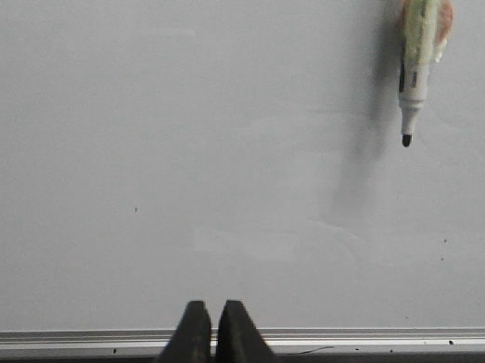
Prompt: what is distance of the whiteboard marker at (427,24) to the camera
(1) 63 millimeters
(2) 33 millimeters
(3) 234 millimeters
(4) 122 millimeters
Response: 3

